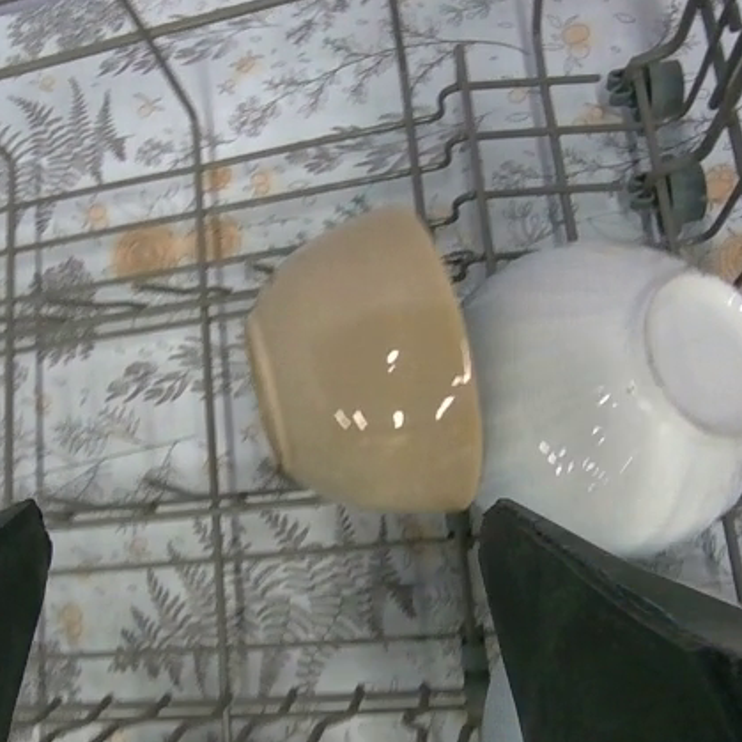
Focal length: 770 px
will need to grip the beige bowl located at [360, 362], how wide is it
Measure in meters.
0.069 meters
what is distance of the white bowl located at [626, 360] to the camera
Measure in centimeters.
22.8 centimeters
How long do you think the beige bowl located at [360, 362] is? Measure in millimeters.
99 millimeters
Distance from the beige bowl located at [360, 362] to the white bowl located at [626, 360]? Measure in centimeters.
7.9 centimeters
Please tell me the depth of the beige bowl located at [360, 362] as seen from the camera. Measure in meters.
0.239 meters
